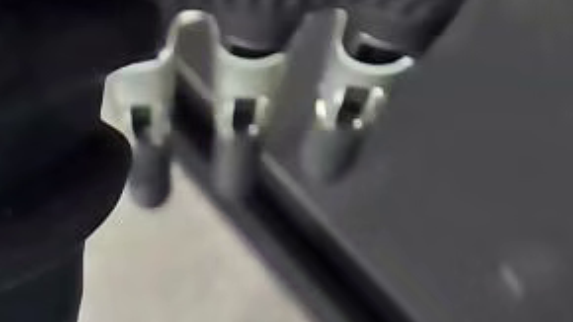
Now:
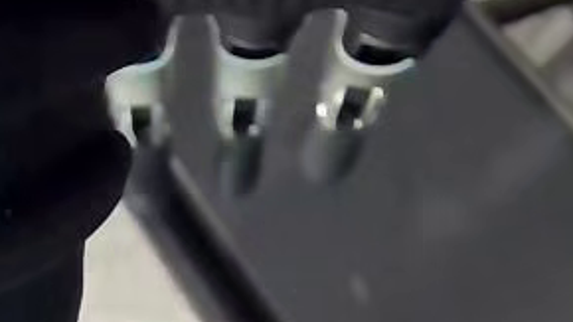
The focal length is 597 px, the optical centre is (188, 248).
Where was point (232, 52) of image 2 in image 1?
on the gripper
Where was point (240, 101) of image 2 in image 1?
on the gripper
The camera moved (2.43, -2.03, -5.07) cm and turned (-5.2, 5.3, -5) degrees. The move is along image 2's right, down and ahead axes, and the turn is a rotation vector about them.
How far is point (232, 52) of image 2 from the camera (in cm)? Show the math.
In image 1: it moves with the camera, so can't triangulate
Estimated depth ≈ 14.3 cm
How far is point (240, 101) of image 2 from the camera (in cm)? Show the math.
In image 1: it moves with the camera, so can't triangulate
Estimated depth ≈ 15.8 cm
